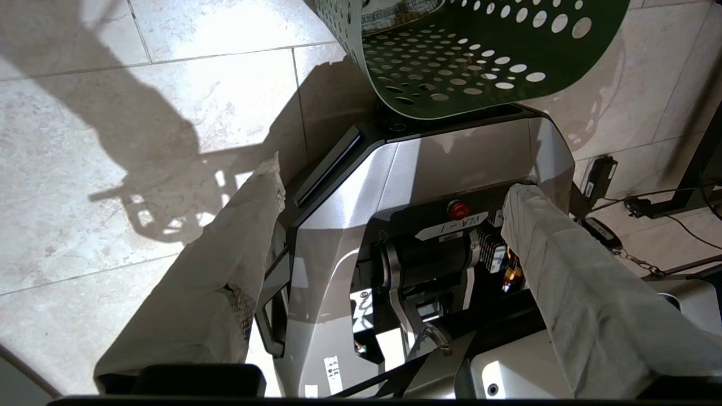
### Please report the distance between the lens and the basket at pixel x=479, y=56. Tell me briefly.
The basket at pixel x=479, y=56 lies at roughly 47.2 centimeters from the camera.

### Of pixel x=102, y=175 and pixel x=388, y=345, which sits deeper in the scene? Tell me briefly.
Of pixel x=102, y=175 and pixel x=388, y=345, the one sitting further away is pixel x=388, y=345.

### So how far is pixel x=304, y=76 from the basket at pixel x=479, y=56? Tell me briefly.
Measured point to point, pixel x=304, y=76 and the basket at pixel x=479, y=56 are 28.0 centimeters apart.

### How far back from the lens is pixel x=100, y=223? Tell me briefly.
In this image, the depth of pixel x=100, y=223 is roughly 62.8 centimeters.

